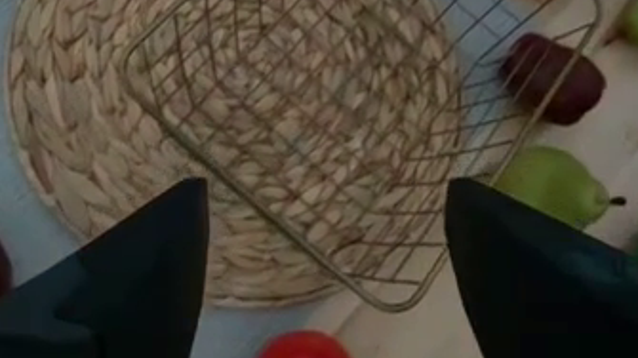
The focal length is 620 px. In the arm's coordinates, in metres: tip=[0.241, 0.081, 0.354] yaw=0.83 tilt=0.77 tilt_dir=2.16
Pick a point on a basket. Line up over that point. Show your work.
Basket: pixel (370, 80)
Going straight down, the gripper lands at: (182, 320)
Gap right in the picture ≈ 0.146 m
Gap up in the picture ≈ 0.193 m
Picture right, in the arm's axes = (cos(yaw), sin(yaw)) = (cos(0.83), sin(0.83)) = (0.675, 0.738)
Picture up, in the arm's axes = (-sin(yaw), cos(yaw)) = (-0.738, 0.675)
Move = gap right × picture right + gap up × picture up = 0.146 × (0.675, 0.738) + 0.193 × (-0.738, 0.675) = (-0.044, 0.238) m
Goal = tip + move = (0.241, 0.081) + (-0.044, 0.238) = (0.197, 0.319) m
Distance to move = √((-0.044)² + 0.238²) = 0.242 m
Lined up before the move (within 0.02 m)? 0.242 ≥ 0.02, so no
